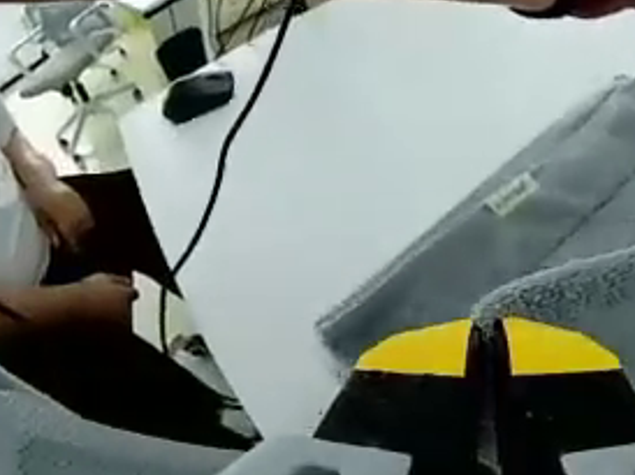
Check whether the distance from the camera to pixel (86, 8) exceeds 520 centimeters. No
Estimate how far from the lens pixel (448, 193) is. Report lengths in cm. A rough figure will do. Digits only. 36
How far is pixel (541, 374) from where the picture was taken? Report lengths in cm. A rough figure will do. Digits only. 9
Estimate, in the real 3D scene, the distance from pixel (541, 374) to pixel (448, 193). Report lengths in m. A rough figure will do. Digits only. 0.28
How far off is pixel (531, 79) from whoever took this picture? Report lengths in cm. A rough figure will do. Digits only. 41
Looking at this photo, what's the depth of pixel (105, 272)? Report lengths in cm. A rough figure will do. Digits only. 80
